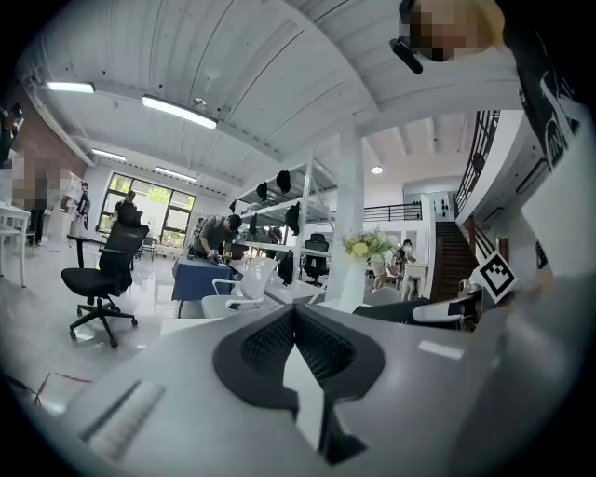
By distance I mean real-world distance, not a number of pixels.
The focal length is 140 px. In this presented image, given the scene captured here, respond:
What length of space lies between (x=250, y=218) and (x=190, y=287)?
125.8cm

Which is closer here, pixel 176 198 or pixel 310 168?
pixel 310 168

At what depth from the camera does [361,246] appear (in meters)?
0.52

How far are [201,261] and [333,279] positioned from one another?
166.4 centimetres

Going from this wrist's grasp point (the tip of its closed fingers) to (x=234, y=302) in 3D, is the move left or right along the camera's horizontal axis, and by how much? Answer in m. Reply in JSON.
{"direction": "left", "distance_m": 0.484}

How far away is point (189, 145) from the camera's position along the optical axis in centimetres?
242.9

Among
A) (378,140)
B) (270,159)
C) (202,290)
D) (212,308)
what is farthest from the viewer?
(378,140)

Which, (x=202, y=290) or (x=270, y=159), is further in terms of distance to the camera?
(x=270, y=159)

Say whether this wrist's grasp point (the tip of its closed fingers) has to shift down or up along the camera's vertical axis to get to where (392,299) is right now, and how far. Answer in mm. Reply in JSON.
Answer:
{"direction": "down", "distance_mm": 463}

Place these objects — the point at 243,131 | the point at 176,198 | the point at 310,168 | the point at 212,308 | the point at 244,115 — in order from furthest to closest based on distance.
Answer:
the point at 176,198, the point at 243,131, the point at 244,115, the point at 310,168, the point at 212,308

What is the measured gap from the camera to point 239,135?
207.7 centimetres

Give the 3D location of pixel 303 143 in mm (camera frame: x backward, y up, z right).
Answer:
(-2267, 1686, 154)

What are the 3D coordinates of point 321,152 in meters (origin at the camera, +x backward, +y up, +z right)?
(-2.165, 1.429, 0.462)

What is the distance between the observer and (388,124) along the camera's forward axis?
4.277 ft

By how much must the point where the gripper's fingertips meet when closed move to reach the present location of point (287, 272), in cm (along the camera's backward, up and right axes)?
(-96.8, -23.4, -6.6)

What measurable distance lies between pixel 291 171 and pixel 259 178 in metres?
2.17

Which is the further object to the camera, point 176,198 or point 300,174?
point 176,198

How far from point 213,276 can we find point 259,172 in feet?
9.30

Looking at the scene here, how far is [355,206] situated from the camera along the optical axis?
1.32 meters

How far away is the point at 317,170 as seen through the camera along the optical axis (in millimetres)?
1439

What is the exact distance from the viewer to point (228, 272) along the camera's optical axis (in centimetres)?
160.1

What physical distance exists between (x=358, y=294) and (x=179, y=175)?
15.274 feet

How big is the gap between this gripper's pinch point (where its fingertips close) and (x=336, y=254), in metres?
1.31

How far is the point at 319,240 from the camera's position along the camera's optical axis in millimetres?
2767

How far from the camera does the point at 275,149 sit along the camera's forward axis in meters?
2.57

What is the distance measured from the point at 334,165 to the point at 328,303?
2.95 m

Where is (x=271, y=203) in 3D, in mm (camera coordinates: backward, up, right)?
(-1988, 471, -336)
